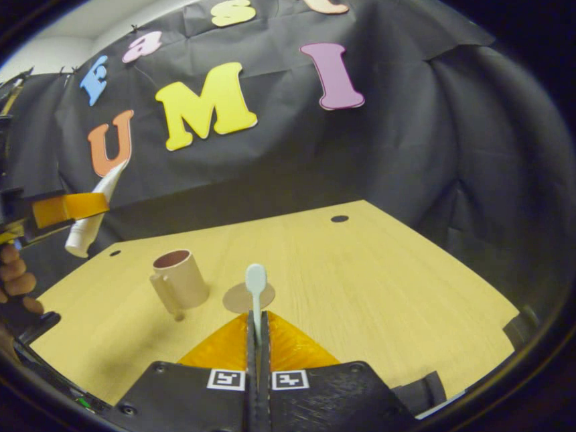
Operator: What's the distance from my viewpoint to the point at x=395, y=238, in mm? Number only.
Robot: 439
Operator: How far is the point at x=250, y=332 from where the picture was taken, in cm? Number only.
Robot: 10.9
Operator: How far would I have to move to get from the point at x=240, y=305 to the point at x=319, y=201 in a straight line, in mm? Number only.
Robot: 522
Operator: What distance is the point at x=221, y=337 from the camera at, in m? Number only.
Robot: 0.102
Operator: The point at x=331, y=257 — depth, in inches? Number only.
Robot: 16.5
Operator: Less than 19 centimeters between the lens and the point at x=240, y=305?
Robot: No
